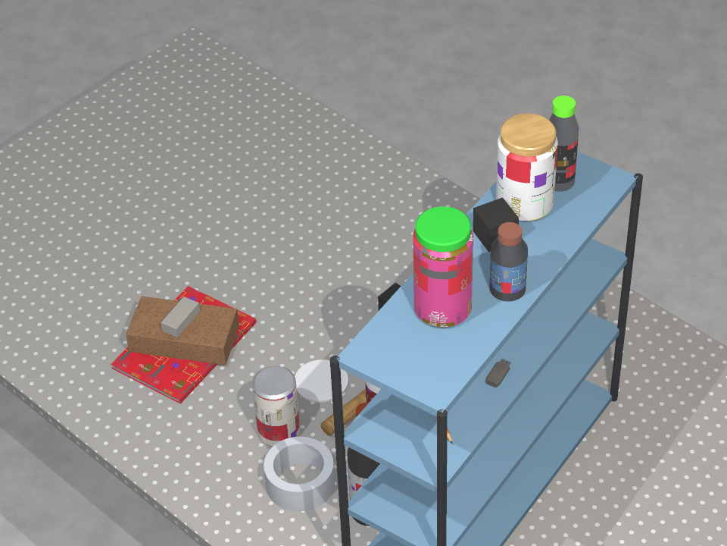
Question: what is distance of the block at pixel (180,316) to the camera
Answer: Around 2.81 m

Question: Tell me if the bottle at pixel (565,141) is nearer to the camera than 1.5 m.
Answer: No

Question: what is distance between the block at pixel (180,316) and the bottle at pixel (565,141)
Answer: Around 0.77 m

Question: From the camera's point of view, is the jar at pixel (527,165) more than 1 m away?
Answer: Yes

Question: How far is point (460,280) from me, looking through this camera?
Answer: Around 2.18 m

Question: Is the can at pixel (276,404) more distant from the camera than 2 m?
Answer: Yes

